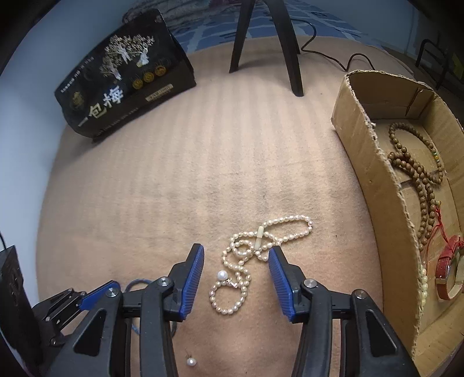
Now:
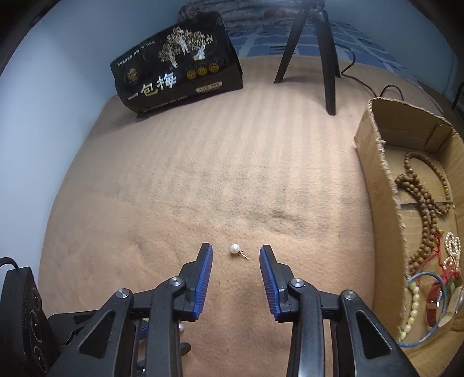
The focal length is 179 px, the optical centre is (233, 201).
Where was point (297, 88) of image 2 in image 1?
[256, 74]
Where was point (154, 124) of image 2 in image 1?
[110, 146]
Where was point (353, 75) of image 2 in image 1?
[315, 49]
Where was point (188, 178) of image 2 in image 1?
[155, 203]
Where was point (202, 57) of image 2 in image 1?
[146, 62]
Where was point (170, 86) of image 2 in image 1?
[117, 101]
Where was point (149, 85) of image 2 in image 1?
[96, 105]
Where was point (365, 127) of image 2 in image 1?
[345, 106]
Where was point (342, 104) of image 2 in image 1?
[309, 82]
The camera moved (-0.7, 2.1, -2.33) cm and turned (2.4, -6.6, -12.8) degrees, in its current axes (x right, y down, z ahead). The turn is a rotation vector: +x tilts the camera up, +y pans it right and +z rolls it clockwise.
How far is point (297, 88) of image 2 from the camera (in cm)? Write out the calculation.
Same point in image 1: (256, 74)
Lens distortion: too large to triangulate
Depth by eye ≈ 23.6 cm
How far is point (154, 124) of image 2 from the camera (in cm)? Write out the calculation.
Same point in image 1: (110, 146)
Lens distortion: too large to triangulate
Depth by eye ≈ 28.9 cm
